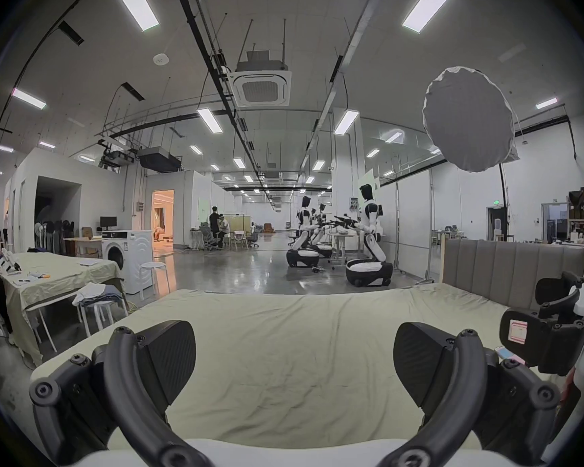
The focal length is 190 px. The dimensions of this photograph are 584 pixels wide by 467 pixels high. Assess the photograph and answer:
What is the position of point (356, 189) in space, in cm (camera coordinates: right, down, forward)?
(226.4, -156.3, 638.8)

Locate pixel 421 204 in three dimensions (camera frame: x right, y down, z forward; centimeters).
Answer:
(212.8, -48.1, 267.6)

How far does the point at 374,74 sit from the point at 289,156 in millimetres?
5564

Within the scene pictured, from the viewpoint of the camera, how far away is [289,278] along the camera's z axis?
339.0cm

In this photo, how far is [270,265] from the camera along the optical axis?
4.516 m

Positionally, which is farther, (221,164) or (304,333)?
(221,164)

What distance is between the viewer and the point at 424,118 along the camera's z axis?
1.215m

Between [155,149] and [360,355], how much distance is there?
7.381 metres

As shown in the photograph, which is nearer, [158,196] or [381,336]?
[381,336]

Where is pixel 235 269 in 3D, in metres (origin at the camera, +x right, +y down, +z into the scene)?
(-1.224, 0.783, 3.980)

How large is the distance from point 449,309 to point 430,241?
223.8cm

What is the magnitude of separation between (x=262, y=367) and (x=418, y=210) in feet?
10.779

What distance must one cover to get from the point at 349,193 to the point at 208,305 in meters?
6.256

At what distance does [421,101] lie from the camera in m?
4.474

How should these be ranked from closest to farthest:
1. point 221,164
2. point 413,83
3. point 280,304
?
point 280,304, point 413,83, point 221,164

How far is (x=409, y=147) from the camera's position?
25.030ft

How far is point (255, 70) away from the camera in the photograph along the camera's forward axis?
226.4cm

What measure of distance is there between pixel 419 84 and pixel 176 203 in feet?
30.932

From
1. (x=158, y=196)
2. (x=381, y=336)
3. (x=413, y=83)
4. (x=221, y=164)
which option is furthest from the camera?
(x=221, y=164)

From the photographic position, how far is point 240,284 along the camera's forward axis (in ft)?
9.698

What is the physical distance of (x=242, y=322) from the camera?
0.784 metres

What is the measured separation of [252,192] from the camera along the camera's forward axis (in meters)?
8.516

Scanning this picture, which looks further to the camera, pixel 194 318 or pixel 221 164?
pixel 221 164
